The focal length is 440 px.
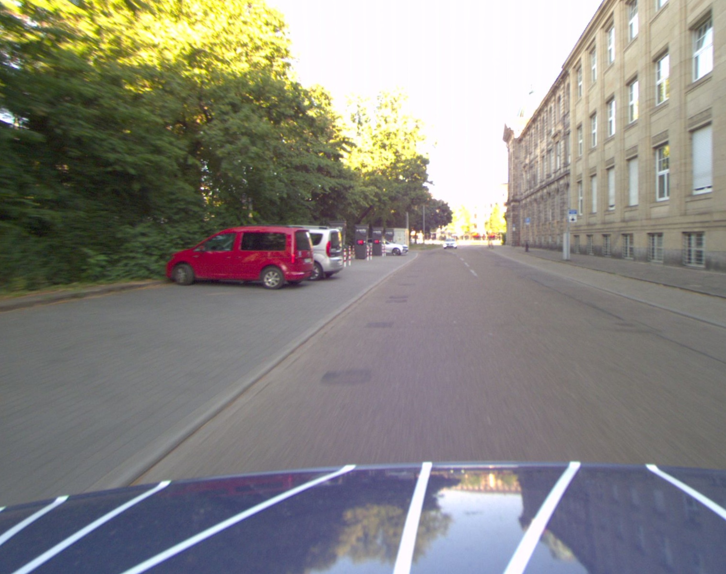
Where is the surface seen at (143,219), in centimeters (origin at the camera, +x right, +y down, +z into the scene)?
(-690, -231, 1525)

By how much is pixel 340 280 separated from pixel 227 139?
6346 millimetres

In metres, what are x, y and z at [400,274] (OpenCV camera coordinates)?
(1.83, -0.62, 19.52)

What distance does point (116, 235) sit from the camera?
13.4 metres

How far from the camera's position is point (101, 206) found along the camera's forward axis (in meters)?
12.8

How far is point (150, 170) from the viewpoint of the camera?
13.4 m

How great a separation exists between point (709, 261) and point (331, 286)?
13.8m

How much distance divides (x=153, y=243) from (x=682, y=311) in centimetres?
1468

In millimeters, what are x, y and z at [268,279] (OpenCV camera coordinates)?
(-2544, -284, 12991)

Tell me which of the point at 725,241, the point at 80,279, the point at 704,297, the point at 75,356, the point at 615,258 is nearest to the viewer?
the point at 75,356

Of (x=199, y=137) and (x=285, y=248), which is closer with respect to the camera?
(x=285, y=248)

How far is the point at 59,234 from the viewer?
38.0 feet

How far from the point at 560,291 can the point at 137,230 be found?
42.5ft

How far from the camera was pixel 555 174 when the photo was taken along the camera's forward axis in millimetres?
38641

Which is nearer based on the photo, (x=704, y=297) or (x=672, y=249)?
(x=704, y=297)

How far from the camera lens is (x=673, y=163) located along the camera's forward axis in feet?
54.7

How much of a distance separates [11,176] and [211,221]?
7.36 meters

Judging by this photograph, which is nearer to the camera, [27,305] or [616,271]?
[27,305]

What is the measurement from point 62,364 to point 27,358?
1.87 ft

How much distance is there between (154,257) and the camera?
1467 centimetres

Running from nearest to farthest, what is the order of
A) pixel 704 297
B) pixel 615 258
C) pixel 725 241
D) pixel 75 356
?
1. pixel 75 356
2. pixel 704 297
3. pixel 725 241
4. pixel 615 258

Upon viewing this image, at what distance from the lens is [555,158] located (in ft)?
126

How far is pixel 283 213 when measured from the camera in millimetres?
24013
